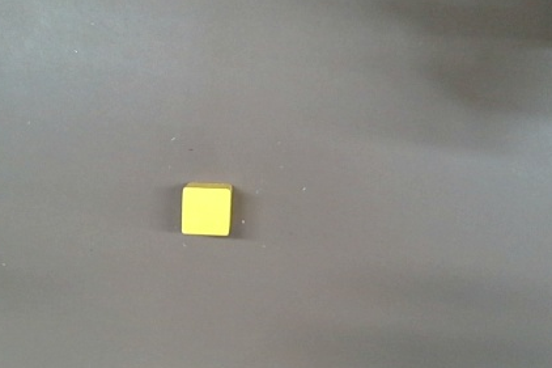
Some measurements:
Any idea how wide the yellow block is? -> 5.0cm
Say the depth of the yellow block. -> 52.3cm
